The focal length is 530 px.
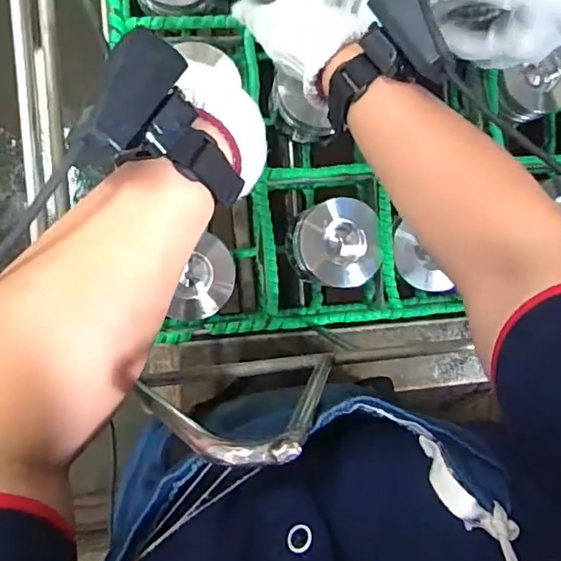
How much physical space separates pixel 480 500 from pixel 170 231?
196 mm

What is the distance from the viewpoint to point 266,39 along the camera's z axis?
0.41 meters

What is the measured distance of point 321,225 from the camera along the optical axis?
0.56 meters

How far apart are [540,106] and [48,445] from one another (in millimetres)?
617

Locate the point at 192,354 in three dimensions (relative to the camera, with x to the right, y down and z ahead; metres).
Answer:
(-0.100, 0.084, 0.595)

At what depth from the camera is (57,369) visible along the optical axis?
241 millimetres

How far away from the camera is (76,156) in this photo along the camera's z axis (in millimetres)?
246

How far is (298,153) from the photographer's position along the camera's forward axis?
0.64m

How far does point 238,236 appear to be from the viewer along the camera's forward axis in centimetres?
64.3

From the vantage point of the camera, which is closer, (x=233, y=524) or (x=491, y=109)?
(x=233, y=524)

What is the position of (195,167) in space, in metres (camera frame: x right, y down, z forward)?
(-0.046, -0.061, 0.284)

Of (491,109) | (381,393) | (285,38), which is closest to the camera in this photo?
(285,38)

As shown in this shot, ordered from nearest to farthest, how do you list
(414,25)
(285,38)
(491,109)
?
(414,25), (285,38), (491,109)

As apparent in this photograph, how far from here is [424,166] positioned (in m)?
0.35

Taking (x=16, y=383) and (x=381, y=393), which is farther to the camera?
(x=381, y=393)

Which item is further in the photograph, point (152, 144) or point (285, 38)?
point (285, 38)

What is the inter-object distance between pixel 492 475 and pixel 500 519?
0.077ft

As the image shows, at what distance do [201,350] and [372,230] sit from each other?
234 millimetres

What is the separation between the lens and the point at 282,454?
0.20 m

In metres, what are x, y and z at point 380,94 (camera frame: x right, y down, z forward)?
(0.068, -0.127, 0.358)

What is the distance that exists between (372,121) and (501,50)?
19.0 cm

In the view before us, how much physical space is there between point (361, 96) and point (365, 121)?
18mm

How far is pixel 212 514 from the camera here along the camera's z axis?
248mm
